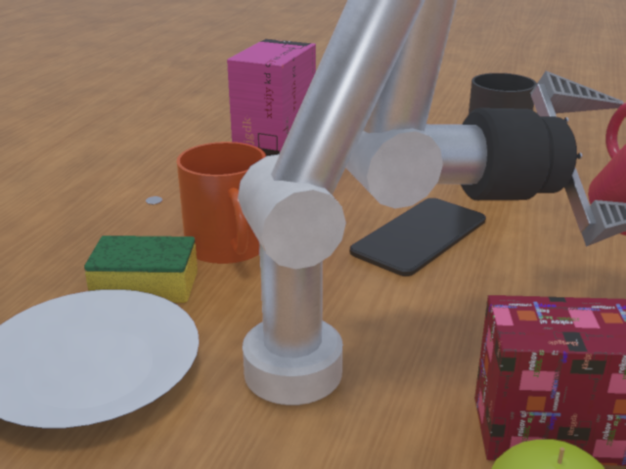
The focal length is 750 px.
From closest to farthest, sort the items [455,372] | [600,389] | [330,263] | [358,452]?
[600,389]
[358,452]
[455,372]
[330,263]

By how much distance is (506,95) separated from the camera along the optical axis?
34.17 inches

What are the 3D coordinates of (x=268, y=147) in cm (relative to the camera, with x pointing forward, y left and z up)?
(84.0, 5.0, 9.8)

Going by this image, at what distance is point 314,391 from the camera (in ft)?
1.839

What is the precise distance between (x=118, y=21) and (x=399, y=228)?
3.714ft

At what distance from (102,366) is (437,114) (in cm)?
70.4

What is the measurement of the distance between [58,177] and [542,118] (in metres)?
0.613

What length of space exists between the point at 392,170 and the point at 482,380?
16.4cm

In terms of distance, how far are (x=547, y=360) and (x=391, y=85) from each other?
20.7 cm

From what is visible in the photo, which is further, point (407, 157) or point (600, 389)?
point (407, 157)

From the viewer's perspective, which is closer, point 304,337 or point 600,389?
point 600,389

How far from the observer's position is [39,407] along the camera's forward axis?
55.4 cm

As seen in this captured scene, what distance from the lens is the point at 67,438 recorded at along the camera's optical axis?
1.762 feet

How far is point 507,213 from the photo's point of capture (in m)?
0.846

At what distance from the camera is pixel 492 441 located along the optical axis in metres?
0.507

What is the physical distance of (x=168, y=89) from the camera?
125.0cm

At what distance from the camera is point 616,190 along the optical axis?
60.2 cm

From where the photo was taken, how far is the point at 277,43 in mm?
868

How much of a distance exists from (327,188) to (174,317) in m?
0.211

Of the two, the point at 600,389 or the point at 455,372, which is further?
the point at 455,372

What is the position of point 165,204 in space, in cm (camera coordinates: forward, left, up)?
(86.8, 17.0, 3.4)

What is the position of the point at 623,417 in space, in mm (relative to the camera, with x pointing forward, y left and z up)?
(491, -203, -120)

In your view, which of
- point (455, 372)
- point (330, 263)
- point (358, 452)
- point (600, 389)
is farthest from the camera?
point (330, 263)
